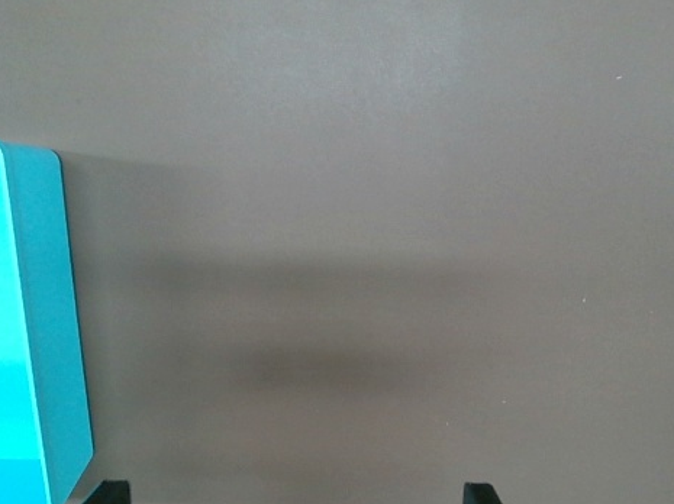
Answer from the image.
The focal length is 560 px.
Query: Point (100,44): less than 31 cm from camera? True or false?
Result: false
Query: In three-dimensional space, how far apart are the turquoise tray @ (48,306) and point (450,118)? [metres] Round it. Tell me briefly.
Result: Point (450,118) lies at a distance from the turquoise tray @ (48,306) of about 0.37 m.
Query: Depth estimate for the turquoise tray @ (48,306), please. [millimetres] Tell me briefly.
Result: The z-distance from the camera to the turquoise tray @ (48,306) is 458 mm.
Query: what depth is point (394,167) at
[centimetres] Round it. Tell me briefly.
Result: The camera is separated from point (394,167) by 49 cm.
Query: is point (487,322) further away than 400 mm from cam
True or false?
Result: true
